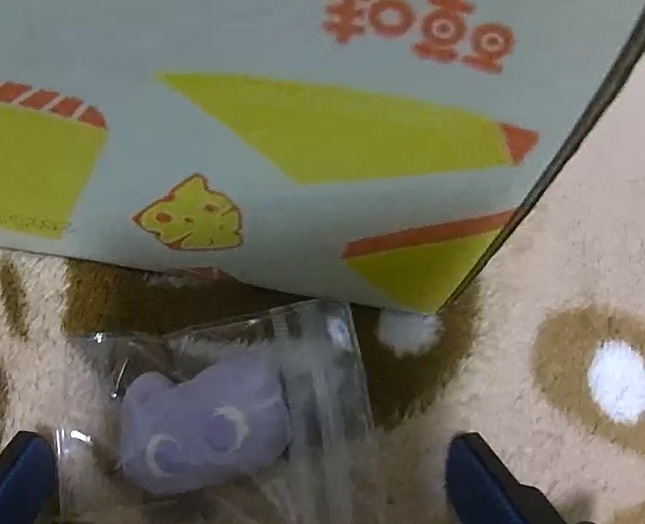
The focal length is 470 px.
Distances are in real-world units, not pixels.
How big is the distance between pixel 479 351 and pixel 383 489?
0.146 feet

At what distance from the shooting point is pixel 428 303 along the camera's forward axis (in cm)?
11.2

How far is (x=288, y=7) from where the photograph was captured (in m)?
0.05

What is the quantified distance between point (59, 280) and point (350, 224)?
81mm

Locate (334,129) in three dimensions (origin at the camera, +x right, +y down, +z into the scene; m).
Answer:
(0.002, -0.019, 0.066)

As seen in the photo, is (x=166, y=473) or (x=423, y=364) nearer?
(x=166, y=473)

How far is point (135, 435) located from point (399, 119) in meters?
0.08

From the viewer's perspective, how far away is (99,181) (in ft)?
0.26

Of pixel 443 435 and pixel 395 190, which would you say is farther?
pixel 443 435

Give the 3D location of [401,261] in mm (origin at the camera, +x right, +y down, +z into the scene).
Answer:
(17, 0, 96)

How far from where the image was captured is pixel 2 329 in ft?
0.34

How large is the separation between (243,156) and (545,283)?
0.10 metres

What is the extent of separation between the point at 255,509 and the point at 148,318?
0.05 meters

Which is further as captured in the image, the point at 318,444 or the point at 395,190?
the point at 318,444

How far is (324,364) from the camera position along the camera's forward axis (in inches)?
4.25

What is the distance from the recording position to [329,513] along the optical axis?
93 mm

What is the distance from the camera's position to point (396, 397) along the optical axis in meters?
0.11

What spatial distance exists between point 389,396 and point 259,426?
33 mm

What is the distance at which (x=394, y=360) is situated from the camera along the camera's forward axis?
0.11 metres

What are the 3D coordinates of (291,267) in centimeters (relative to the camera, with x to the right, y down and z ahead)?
(-0.7, 0.1, 10.3)

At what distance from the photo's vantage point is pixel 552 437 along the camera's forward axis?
10.8 centimetres
